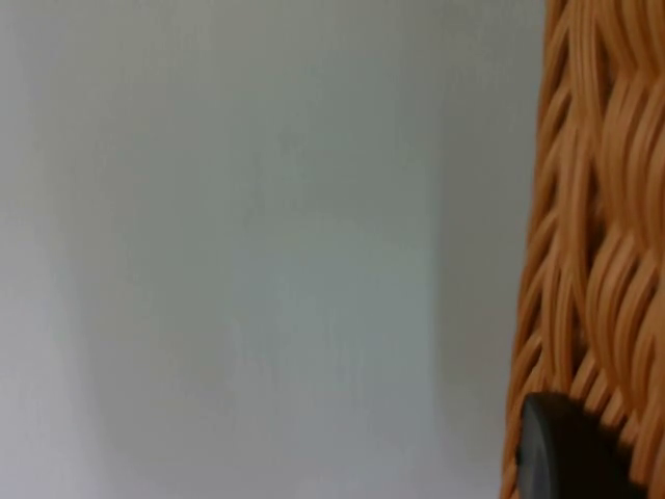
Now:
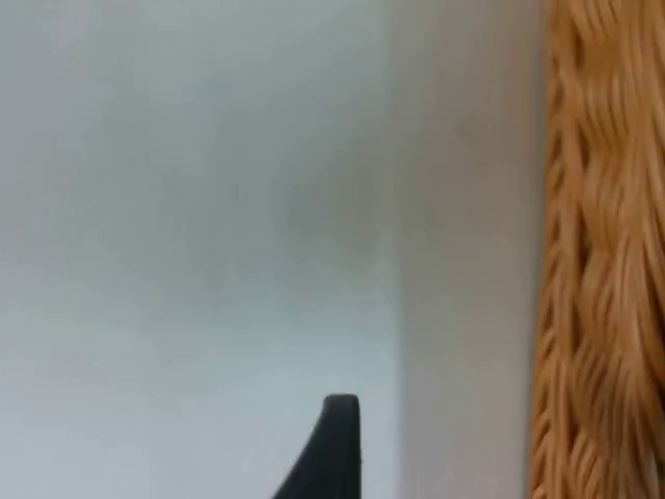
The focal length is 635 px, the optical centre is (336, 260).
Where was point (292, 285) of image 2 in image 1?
out of view
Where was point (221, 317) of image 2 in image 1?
out of view
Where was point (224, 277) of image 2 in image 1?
out of view
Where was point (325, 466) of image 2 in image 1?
on the gripper
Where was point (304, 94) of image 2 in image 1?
out of view
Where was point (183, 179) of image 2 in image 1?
out of view
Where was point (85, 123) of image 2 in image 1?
out of view
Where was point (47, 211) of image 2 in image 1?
out of view
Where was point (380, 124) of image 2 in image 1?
out of view
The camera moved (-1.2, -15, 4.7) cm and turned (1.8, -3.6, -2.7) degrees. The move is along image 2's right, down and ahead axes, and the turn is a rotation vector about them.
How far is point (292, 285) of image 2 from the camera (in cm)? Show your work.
Same point in image 1: out of view, so can't triangulate
Depth ~ 18.2 cm
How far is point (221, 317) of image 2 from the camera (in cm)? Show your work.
Same point in image 1: out of view, so can't triangulate
Depth ~ 17.7 cm
